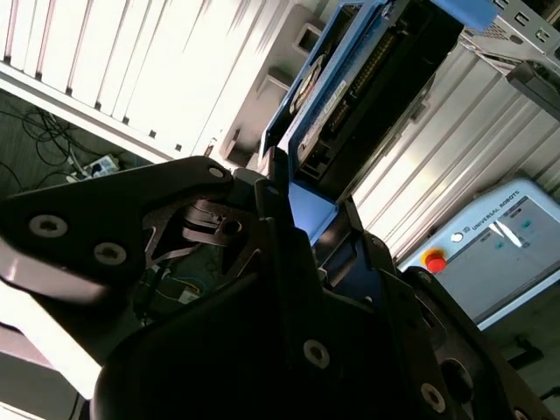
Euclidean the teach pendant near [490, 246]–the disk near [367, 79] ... 52 centimetres
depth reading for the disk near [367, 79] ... 13 centimetres
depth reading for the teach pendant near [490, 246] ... 54 centimetres
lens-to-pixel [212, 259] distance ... 166 centimetres
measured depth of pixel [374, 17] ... 13 centimetres
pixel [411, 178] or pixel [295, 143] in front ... Pixel [295, 143]
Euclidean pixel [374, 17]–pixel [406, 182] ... 42 centimetres
